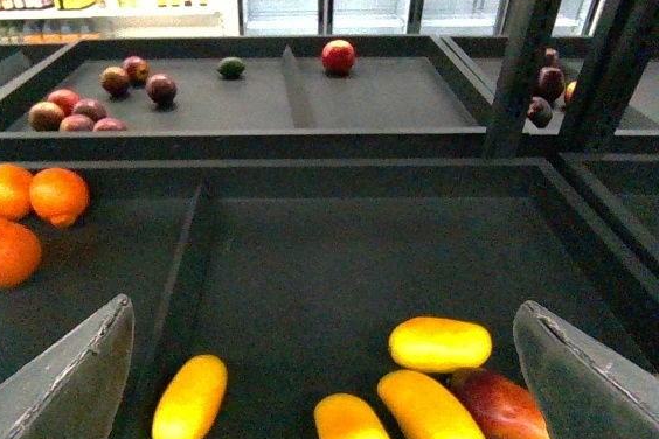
The red apple at (338, 54) and the dark tray at (416, 118) sit about 1.3 feet from each other.
The real width of the red apple at (338, 54) is roughly 0.3 feet.
